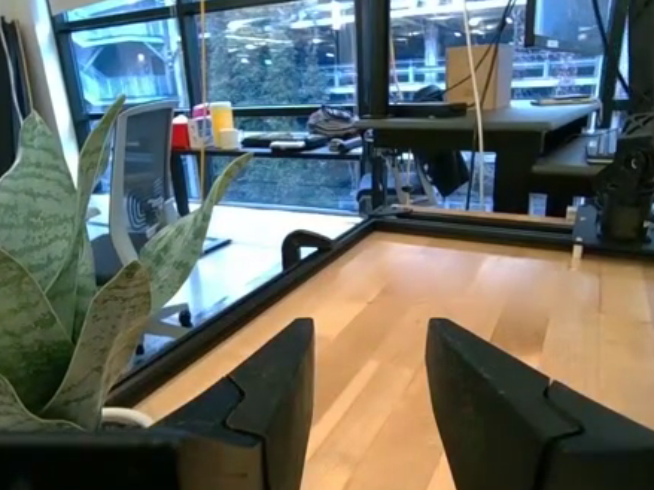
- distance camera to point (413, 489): 29.8 cm
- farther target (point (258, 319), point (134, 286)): point (258, 319)
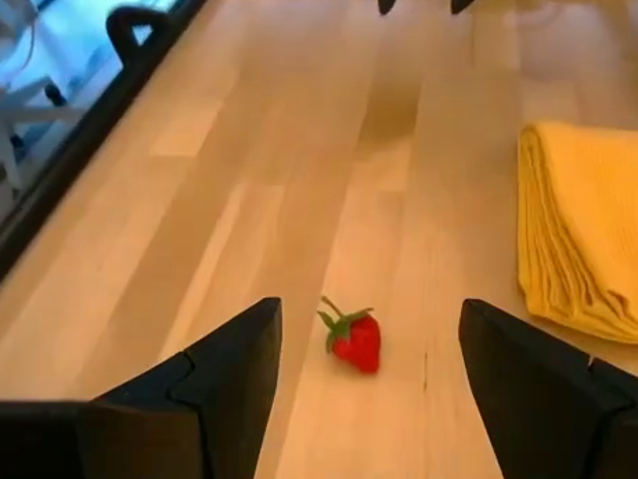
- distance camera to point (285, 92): 45.3 cm
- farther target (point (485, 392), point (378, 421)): point (378, 421)
